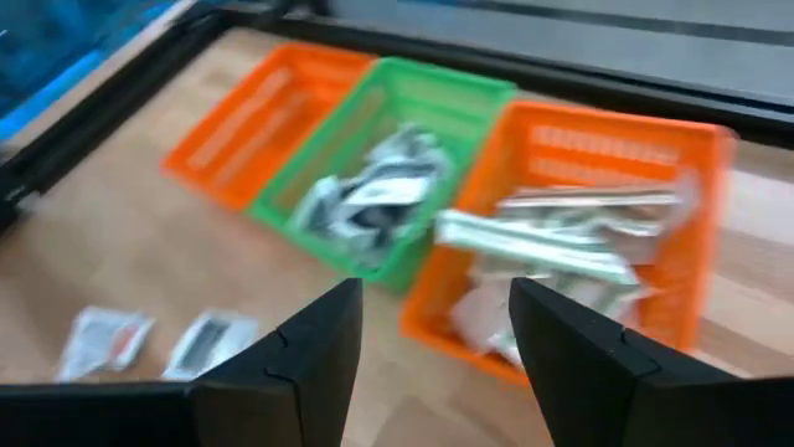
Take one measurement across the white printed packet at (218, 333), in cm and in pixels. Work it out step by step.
Actual span ≈ 6.1 cm
Edges: (169, 362), (247, 317)
Span in pixels = √((247 - 169)² + (362 - 317)²) = 90 px
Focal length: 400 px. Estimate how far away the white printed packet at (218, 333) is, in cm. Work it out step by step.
Distance from the camera = focal length · actual span / span in pixels = 400 · 6.1 / 90 = 27.1 cm
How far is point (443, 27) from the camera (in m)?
1.72
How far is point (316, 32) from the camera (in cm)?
43.4
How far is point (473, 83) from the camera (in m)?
0.26
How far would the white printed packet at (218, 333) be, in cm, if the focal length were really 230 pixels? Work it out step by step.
Distance from the camera = focal length · actual span / span in pixels = 230 · 6.1 / 90 = 15.6 cm
